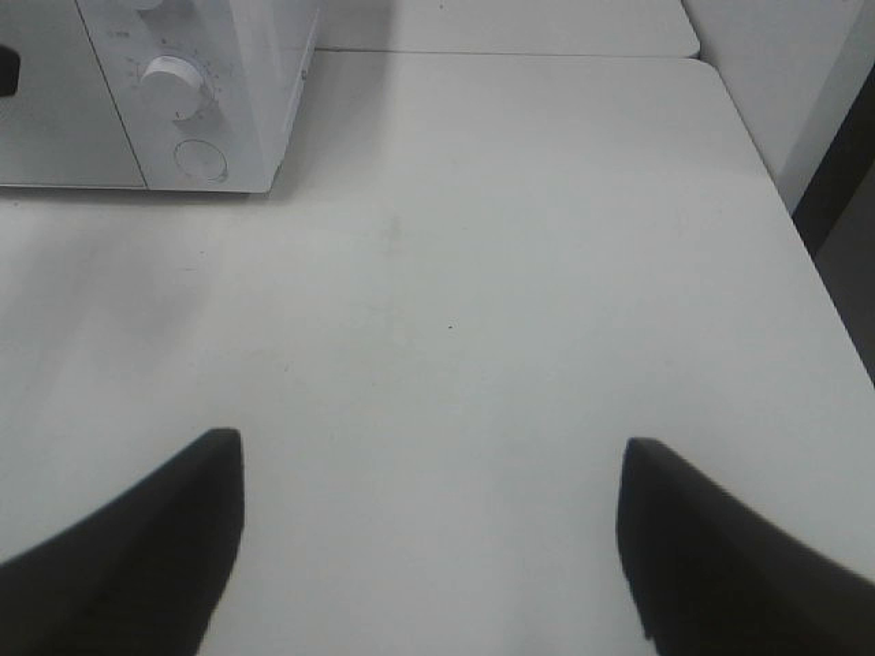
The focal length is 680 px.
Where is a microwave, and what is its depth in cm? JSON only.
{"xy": [129, 94], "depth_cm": 45.1}
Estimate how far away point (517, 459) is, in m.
0.388
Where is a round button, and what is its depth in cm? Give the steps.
Location: (174, 89)
Opposite edges: (153, 109), (194, 67)
Span in pixels = √((194 − 153)² + (109 − 67)²) = 59 px
Physical span ≈ 3.8 cm
Distance = focal length × physical span ÷ span in pixels = 680 × 3.8 ÷ 59 = 43.8 cm
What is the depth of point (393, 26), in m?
0.702
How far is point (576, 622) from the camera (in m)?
0.332
